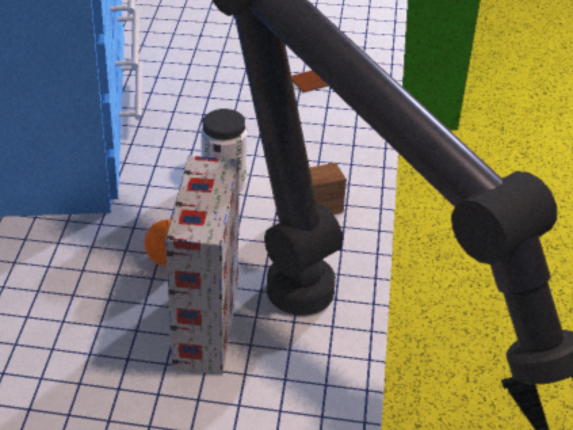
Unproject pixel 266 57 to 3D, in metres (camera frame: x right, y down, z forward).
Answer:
(-0.024, -0.183, 1.220)

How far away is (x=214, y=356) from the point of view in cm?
127.0

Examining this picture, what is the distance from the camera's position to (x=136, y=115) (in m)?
1.618

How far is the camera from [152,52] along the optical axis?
1867 millimetres

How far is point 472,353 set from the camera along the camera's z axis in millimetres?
2626

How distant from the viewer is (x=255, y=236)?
58.78 inches

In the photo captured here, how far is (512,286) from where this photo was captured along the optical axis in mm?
1052

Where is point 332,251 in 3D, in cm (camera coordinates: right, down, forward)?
(5.8, 4.7, 134.6)

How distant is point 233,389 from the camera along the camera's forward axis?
1275 millimetres

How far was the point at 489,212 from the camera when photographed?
101.6 centimetres

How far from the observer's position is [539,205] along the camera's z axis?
1.039m
